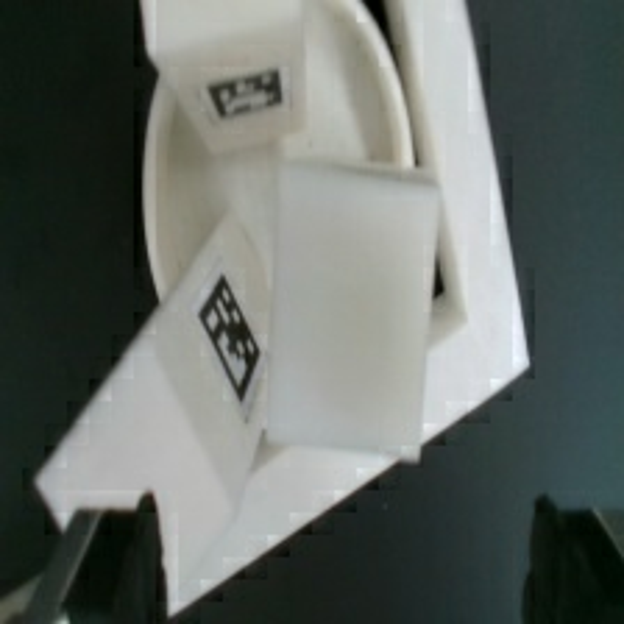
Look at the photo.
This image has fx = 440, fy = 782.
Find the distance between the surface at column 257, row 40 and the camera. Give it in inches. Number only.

4.1

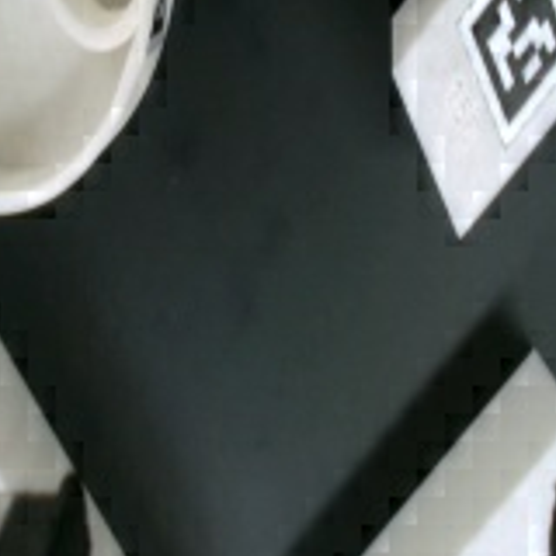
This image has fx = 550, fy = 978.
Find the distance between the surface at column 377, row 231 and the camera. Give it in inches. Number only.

7.7

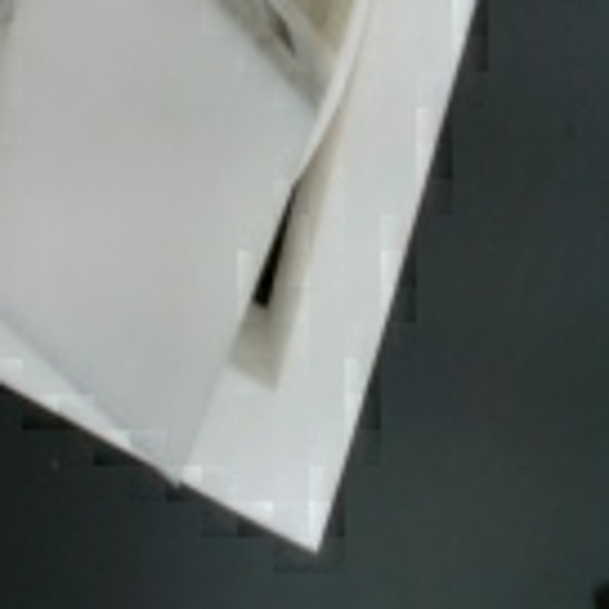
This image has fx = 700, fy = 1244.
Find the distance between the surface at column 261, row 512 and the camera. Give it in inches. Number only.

6.9

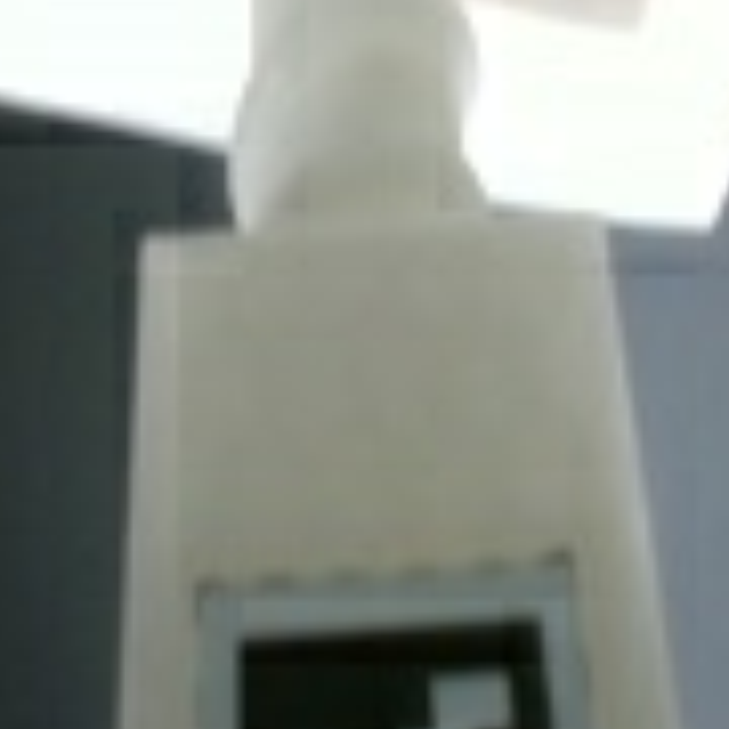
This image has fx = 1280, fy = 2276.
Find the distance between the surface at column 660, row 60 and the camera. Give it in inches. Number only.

6.9

